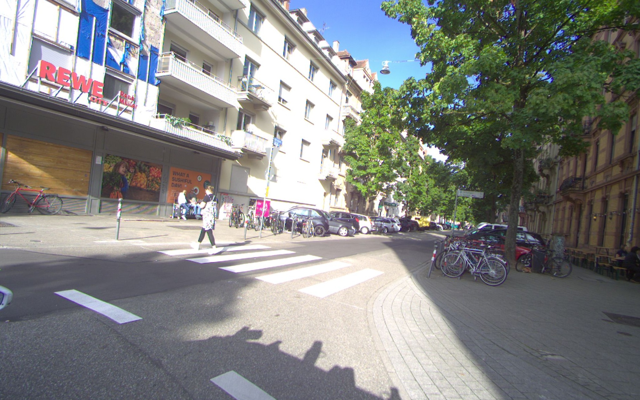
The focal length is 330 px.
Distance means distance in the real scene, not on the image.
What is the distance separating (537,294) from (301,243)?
8.14 meters

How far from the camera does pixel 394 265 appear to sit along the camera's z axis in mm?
10820

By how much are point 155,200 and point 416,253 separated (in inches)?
496

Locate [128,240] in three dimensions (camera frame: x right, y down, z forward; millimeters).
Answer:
(-5230, 810, 8919)

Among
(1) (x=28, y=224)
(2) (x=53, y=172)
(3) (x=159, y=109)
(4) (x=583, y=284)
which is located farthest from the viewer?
(3) (x=159, y=109)

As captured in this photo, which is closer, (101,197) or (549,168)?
(101,197)

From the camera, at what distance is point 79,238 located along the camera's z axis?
320 inches

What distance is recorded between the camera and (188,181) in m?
17.2

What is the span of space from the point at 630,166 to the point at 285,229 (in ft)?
54.8

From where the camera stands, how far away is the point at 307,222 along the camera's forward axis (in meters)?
16.2

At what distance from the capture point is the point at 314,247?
12537 mm

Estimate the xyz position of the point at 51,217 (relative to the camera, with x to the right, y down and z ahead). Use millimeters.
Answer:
(-9155, 265, 11155)

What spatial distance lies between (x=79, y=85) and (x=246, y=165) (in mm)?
11260

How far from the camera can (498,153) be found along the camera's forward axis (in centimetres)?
1536

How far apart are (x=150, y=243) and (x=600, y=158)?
24272mm

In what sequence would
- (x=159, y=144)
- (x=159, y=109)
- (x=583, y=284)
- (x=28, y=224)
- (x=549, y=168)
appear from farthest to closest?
(x=549, y=168) → (x=159, y=109) → (x=159, y=144) → (x=583, y=284) → (x=28, y=224)

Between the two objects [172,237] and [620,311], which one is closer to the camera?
[620,311]

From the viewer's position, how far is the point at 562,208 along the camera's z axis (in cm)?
2794

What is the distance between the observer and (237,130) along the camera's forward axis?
64.4 ft

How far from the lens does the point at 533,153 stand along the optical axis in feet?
47.8

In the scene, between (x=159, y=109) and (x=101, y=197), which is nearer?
(x=101, y=197)

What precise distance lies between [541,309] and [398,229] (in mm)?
26974

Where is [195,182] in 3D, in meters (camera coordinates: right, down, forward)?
(-6.77, -1.38, 17.62)
